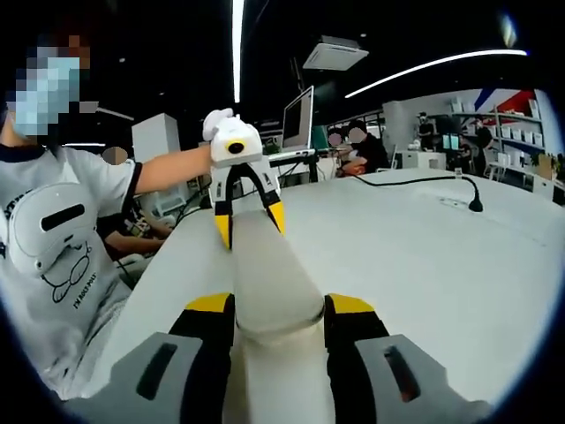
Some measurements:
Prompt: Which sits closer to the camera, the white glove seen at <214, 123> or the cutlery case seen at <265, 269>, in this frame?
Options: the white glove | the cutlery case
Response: the cutlery case

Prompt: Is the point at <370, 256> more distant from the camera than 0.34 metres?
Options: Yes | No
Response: No

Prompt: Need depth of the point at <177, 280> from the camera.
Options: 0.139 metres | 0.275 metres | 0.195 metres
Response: 0.195 metres

